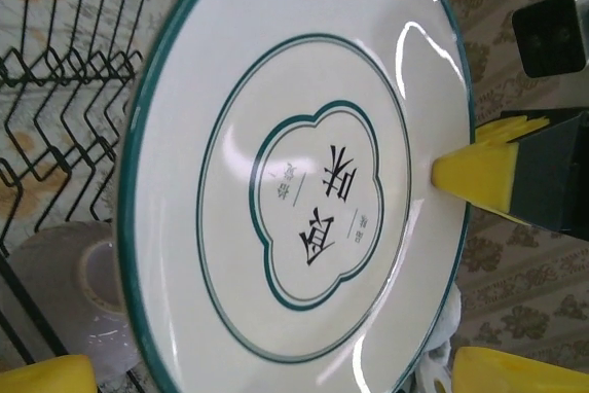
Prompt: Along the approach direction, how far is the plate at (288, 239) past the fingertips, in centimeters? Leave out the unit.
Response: 6.5

